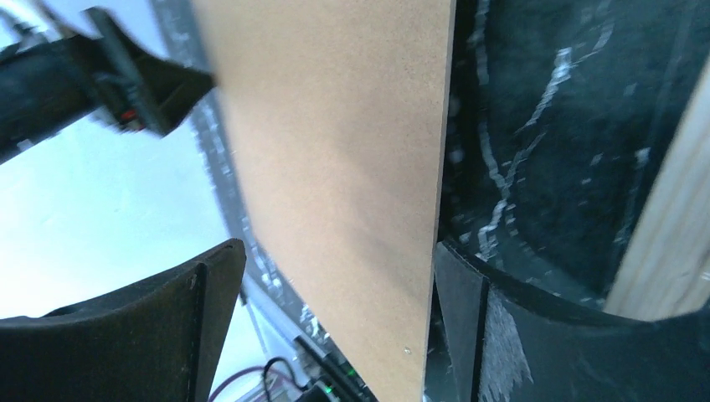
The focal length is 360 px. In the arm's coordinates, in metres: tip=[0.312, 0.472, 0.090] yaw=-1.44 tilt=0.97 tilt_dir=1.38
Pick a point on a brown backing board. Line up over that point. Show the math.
Brown backing board: at (331, 67)
Going straight down, the gripper lands at: (428, 203)
Error right in the picture: about -0.078 m
Error up in the picture: about 0.048 m
Picture right, in the arm's axes = (cos(yaw), sin(yaw)) = (cos(-1.44), sin(-1.44)) = (0.130, -0.991)
Picture up, in the arm's axes = (-sin(yaw), cos(yaw)) = (0.991, 0.130)
Move = error right * picture right + error up * picture up = -0.078 * (0.130, -0.991) + 0.048 * (0.991, 0.130) = (0.037, 0.084) m
Goal = tip + move = (0.312, 0.472) + (0.037, 0.084) = (0.349, 0.556) m
Length of the move = sqrt(0.037^2 + 0.084^2) = 0.092 m
Lined up to begin with (within 0.02 m)? 0.092 >= 0.02, so no
